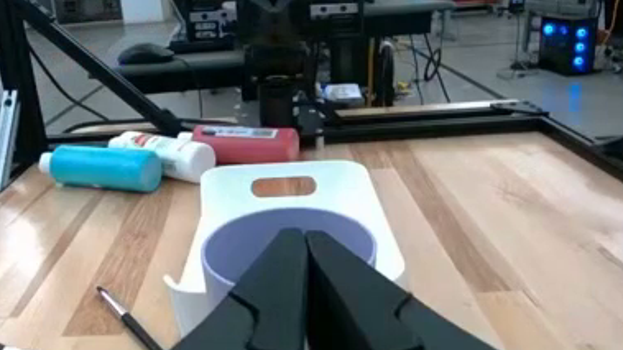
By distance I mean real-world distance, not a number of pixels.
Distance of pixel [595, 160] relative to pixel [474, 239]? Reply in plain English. Estimated: 25.0 cm.
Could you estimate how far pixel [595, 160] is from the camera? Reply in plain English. That's 65.7 cm.
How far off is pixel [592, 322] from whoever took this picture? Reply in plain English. Depth: 39.1 cm.
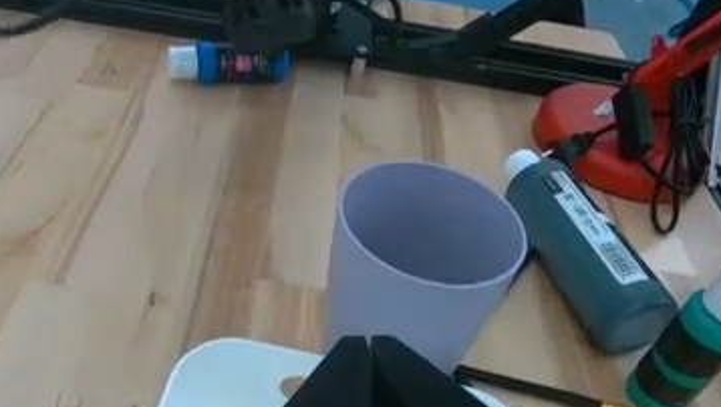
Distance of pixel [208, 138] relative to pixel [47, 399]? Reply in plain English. Estimated: 24.6 cm.
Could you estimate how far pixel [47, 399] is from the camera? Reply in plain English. That's 30.6 cm.
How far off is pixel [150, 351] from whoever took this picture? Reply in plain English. Depth: 34.1 cm.
